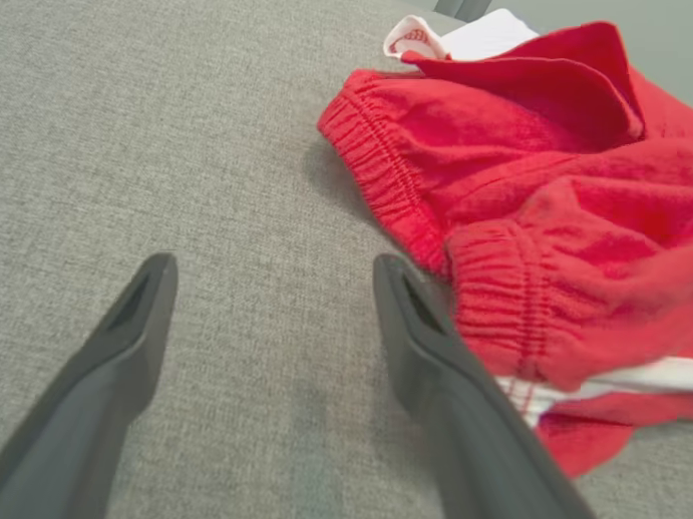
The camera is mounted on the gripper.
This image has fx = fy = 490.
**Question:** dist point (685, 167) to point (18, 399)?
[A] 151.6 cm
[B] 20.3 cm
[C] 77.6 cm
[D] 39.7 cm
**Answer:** B

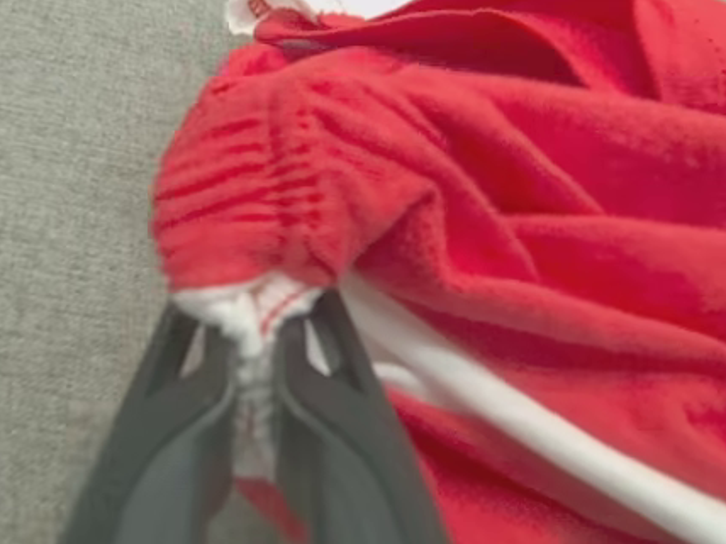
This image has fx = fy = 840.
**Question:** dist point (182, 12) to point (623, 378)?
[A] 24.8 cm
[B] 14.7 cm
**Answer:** B

